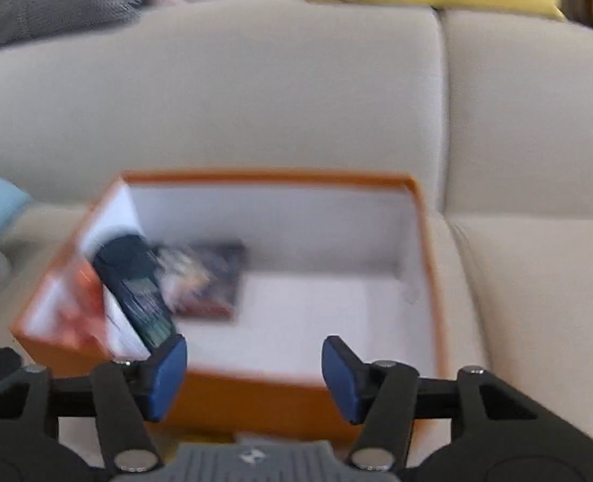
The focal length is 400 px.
Which is farther away in this picture, the surface at column 585, row 192 or the surface at column 38, row 314?
The surface at column 585, row 192
What's the camera depth reading for the surface at column 237, row 139? Report lengths in millimeters. A rough figure will do. Say it as you would aloud.
Five hundred twelve millimetres
How much distance lies between the surface at column 323, row 1 and the surface at column 356, row 63, point to point? Report lengths in millimeters. A rough figure will do. Say it as you would aloud.
Ninety-eight millimetres
how far away is the surface at column 323, row 1 from the camera in this shot
Report lengths in millimeters. A rough figure will do. Say it as you would aloud.
Four hundred fifty-six millimetres
Can you tell how far the surface at column 192, row 408 is from the camera? Report lengths in millimeters. A rough figure will do. Say it as you would aloud.
Two hundred forty-nine millimetres
Looking at this photo, is the surface at column 131, row 142 or the surface at column 356, row 63 farther from where the picture was taken?
The surface at column 131, row 142
